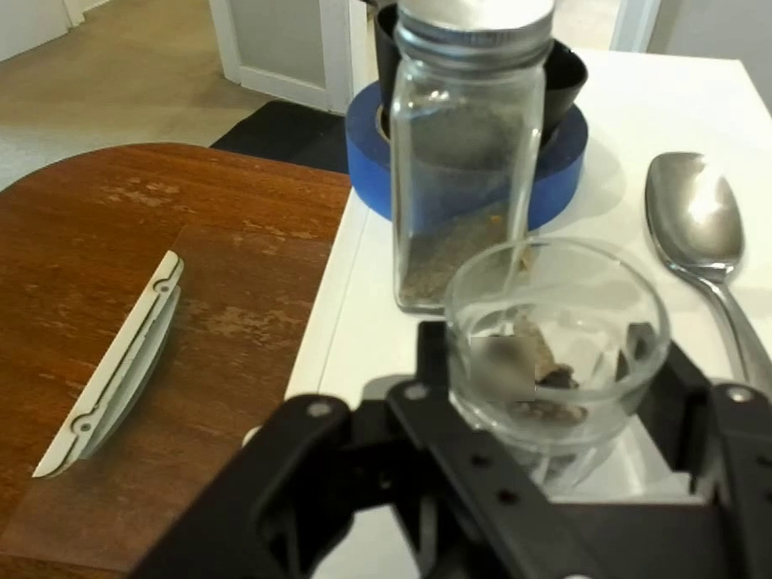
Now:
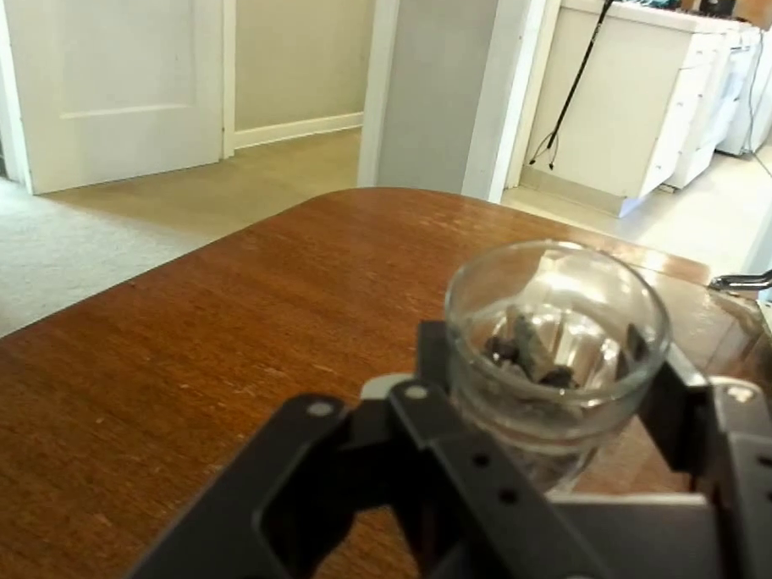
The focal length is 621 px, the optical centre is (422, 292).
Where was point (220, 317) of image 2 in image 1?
out of view
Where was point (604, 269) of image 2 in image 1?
moved
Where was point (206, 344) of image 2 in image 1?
out of view
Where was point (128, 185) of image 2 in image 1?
out of view
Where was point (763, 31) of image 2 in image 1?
out of view
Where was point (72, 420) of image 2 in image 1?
out of view
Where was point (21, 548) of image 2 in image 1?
out of view
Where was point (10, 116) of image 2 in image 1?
out of view
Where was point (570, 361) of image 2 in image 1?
moved
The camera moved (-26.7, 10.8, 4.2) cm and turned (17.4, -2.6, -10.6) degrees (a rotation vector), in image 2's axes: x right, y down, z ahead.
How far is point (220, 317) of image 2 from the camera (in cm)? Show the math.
Match in image 1: out of view, so can't triangulate
Depth ≈ 38.7 cm
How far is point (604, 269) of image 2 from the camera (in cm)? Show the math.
Match in image 1: it moved, so can't triangulate
Depth ≈ 16.4 cm
